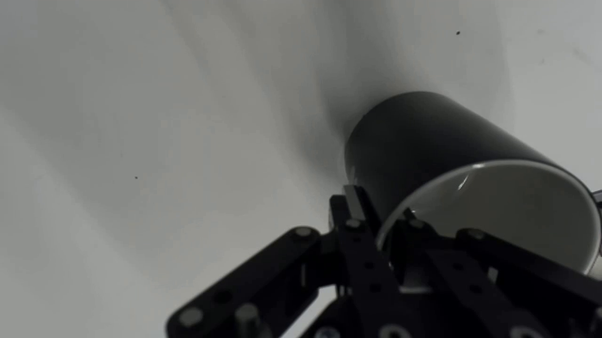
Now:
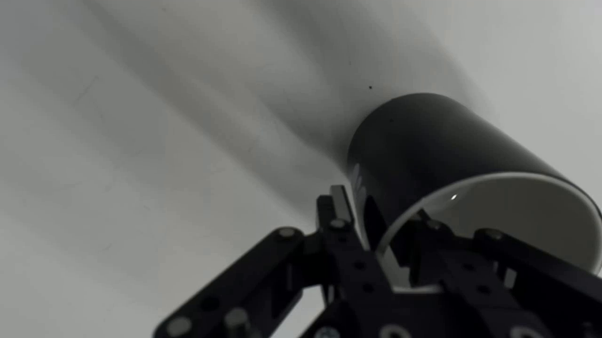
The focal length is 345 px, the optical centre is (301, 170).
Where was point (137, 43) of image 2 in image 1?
out of view
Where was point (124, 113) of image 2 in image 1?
out of view
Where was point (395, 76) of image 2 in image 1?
[156, 176]
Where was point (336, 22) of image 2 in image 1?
[111, 121]
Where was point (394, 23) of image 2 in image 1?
[158, 140]
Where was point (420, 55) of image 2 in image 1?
[177, 169]
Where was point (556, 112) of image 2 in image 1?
hidden
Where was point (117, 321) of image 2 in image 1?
out of view
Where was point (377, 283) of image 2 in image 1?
on the gripper
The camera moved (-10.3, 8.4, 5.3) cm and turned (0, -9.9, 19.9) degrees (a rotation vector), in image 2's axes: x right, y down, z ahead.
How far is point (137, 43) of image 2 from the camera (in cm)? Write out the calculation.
Match in image 1: out of view, so can't triangulate
Depth by eye ≈ 19.2 cm
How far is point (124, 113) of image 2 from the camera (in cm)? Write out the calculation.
Match in image 1: out of view, so can't triangulate
Depth by eye ≈ 21.1 cm
